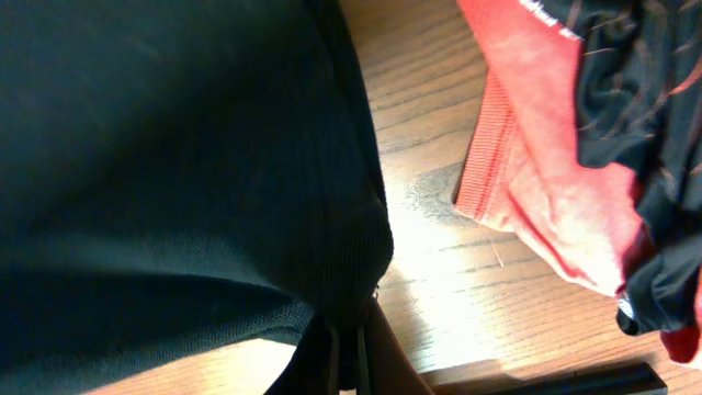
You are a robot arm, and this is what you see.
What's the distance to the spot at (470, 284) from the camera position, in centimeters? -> 22.9cm.
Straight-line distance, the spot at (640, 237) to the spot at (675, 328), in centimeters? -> 5.8cm.
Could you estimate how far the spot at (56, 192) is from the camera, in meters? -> 0.190m.
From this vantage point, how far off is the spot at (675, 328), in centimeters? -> 20.7cm.
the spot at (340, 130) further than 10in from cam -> No.
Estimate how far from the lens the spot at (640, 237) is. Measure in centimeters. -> 20.5cm.
